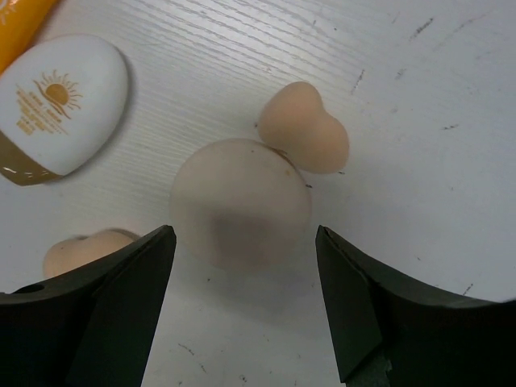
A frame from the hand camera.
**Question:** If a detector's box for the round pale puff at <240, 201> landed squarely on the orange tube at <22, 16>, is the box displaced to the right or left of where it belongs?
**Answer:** left

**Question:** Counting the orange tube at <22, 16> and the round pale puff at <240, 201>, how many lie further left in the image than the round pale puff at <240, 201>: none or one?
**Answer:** one

